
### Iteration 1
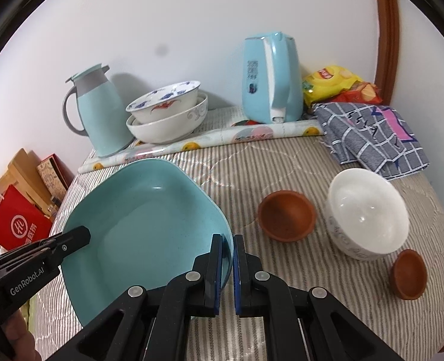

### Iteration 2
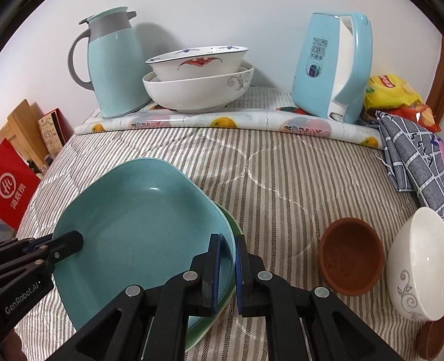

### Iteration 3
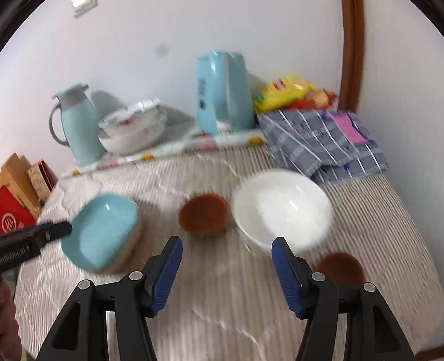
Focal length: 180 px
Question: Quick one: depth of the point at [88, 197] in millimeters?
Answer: 345mm

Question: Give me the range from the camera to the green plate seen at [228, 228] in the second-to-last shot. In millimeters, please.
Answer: 107mm

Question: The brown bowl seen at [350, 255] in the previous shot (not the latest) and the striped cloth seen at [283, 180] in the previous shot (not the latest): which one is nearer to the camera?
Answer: The brown bowl

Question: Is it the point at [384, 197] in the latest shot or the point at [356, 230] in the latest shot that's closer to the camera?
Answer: The point at [356, 230] in the latest shot

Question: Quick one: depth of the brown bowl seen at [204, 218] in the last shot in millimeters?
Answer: 264mm

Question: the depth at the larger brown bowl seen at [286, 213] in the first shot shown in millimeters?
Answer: 226mm

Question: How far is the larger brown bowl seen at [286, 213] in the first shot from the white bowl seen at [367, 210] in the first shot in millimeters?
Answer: 123mm

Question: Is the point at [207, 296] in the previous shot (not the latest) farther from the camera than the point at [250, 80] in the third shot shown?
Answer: Nope

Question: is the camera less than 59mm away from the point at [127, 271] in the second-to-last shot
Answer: Nope

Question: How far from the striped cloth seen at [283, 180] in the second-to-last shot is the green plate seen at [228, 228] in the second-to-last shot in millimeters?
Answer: 122mm

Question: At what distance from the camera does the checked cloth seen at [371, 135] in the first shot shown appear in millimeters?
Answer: 271mm

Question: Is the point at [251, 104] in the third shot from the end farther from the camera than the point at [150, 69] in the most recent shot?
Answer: Nope

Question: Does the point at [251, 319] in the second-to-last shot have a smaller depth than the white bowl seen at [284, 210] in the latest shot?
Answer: Yep

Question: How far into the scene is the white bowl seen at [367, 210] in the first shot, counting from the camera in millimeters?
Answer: 195mm

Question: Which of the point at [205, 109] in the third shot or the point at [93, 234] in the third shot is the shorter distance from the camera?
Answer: The point at [93, 234] in the third shot

